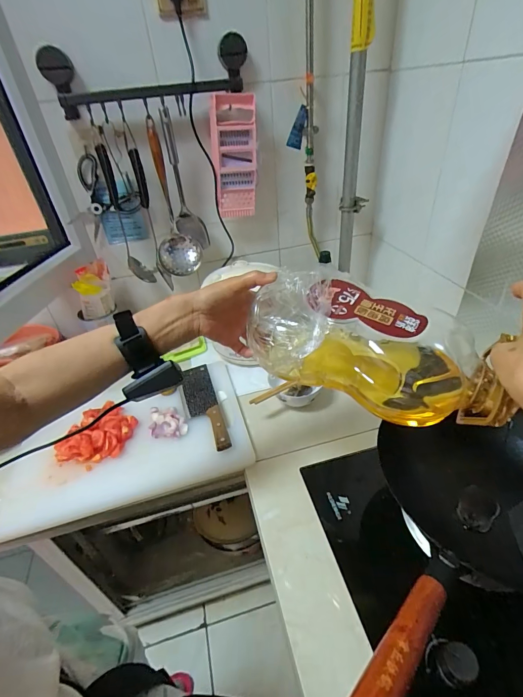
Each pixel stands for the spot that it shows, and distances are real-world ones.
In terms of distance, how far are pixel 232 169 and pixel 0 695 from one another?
95.0 cm

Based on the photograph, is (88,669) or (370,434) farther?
(370,434)

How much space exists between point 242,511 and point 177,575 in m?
0.308

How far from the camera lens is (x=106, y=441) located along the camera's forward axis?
0.729 metres

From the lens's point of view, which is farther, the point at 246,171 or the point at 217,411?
the point at 246,171

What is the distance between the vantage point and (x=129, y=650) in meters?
0.365

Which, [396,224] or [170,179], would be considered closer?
[170,179]

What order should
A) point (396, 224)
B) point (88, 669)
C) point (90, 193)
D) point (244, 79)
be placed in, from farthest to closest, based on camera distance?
point (396, 224), point (90, 193), point (244, 79), point (88, 669)

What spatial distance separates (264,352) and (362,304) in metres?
0.126

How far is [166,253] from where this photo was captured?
925 mm

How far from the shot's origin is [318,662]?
1.461ft

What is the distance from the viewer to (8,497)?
659 millimetres

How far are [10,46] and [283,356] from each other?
877 mm

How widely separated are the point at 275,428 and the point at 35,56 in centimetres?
93.9

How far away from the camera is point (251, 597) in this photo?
1.192 m

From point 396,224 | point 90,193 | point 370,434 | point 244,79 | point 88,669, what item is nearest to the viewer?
point 88,669

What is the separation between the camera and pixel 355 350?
38.6 cm

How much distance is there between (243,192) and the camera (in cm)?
91.1

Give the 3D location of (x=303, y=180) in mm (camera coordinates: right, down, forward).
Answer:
(111, -447, 922)

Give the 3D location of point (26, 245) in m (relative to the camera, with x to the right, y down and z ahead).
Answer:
(-0.764, -0.335, 1.121)

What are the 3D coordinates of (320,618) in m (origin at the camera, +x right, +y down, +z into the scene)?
(0.083, 0.382, 0.489)

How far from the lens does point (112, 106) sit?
30.48 inches

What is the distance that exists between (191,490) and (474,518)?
1.577 ft
